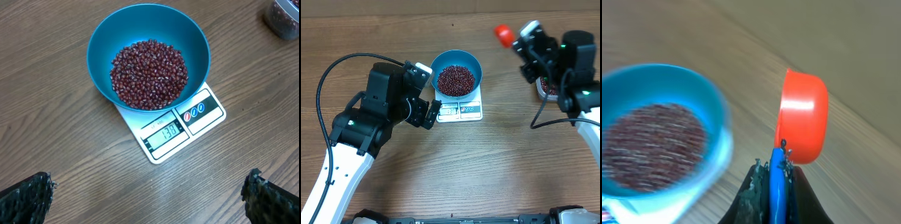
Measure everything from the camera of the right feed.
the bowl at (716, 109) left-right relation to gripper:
Left
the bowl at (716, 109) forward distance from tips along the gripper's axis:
8.1 in
